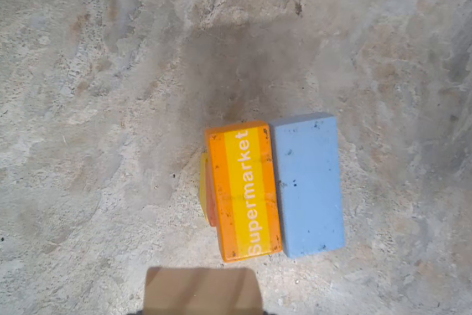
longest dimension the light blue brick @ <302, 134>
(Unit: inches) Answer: 2.4
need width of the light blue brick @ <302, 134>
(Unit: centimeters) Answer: 3.0
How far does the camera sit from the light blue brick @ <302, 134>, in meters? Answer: 0.169
